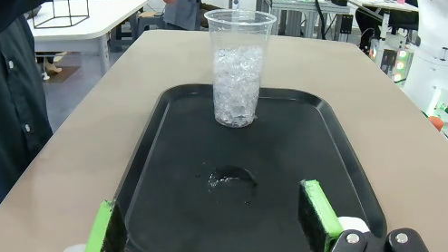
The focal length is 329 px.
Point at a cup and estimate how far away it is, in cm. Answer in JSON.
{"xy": [237, 69], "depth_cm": 40.2}
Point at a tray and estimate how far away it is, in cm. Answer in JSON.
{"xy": [292, 147], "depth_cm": 40.5}
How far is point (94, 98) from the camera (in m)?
0.520
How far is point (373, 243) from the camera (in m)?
0.093
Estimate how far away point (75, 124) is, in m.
0.446
